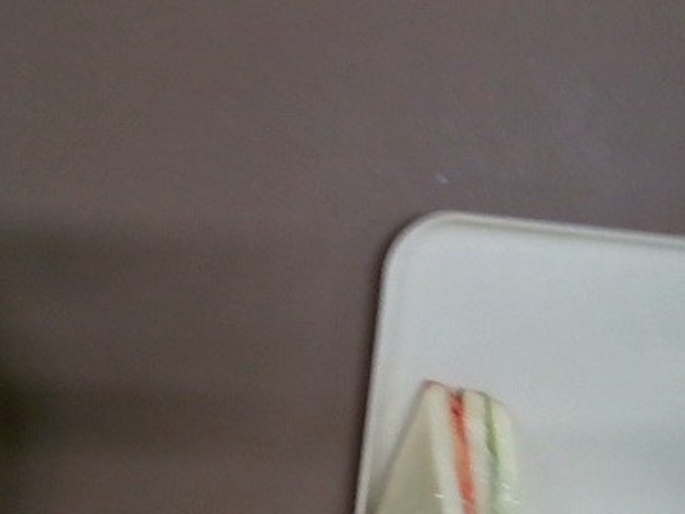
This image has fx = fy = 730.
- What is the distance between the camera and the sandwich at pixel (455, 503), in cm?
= 33.9
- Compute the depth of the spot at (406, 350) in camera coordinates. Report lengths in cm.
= 38.3
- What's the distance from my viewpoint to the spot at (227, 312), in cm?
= 37.7
